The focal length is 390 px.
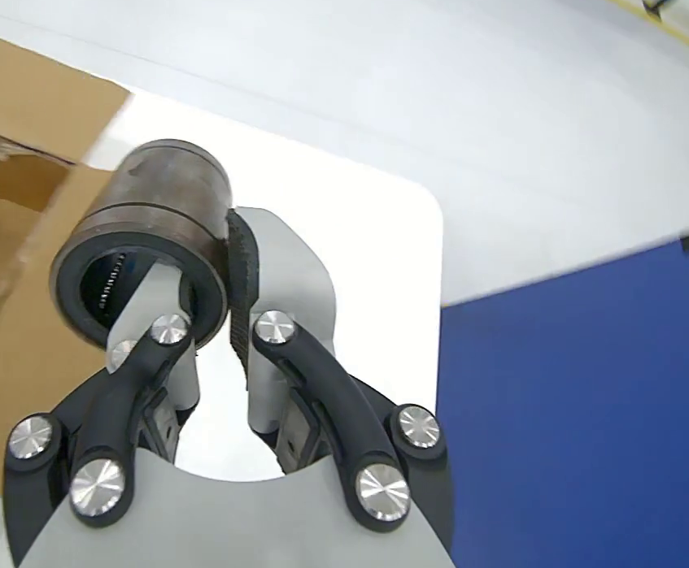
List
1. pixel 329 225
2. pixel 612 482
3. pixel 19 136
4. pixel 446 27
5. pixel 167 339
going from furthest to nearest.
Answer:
pixel 446 27 > pixel 612 482 > pixel 329 225 > pixel 19 136 > pixel 167 339

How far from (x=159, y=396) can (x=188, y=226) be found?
0.154 feet

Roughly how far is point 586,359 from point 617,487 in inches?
7.34

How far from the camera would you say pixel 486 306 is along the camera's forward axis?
100.0 centimetres

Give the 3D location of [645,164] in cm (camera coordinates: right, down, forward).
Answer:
(156.4, -61.8, 220.4)

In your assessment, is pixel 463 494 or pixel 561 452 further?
pixel 463 494

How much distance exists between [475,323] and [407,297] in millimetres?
514

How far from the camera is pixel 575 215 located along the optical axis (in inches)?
73.09

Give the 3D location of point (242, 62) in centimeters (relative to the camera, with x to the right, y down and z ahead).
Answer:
(-38.4, -82.5, 131.3)

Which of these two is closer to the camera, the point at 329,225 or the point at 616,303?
the point at 329,225

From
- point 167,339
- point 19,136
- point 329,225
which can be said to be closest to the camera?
point 167,339

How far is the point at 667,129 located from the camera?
241.8cm

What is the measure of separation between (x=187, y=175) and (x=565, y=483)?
0.79 m

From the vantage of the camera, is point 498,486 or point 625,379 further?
point 498,486

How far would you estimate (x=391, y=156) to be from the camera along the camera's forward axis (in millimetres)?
1498

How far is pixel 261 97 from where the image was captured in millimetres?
1311

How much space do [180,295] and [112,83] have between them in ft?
1.14

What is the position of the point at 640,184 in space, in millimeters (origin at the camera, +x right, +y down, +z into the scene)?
(1472, -493, 2129)

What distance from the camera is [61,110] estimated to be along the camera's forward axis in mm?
282

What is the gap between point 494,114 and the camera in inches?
71.34

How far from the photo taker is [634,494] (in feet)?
2.01

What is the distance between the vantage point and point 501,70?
76.15 inches

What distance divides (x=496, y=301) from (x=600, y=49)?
2372 mm
